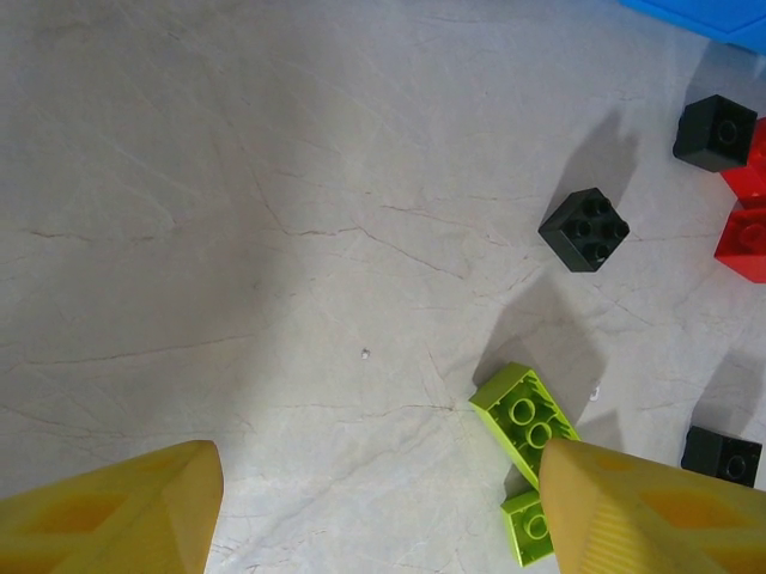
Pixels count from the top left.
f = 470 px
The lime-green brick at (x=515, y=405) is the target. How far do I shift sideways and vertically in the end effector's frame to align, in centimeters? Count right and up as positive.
+7.0, -8.5
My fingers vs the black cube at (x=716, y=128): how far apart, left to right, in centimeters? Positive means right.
+18.5
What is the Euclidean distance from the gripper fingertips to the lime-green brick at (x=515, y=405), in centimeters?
16.2
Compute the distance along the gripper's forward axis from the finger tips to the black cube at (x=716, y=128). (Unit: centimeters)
19.7
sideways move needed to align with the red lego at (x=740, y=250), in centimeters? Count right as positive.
+21.4
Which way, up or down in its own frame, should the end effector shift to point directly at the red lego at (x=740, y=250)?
down
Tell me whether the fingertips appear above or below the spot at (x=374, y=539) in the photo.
above
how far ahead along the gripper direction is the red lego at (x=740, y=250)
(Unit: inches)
7.4
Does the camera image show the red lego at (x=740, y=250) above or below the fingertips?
above
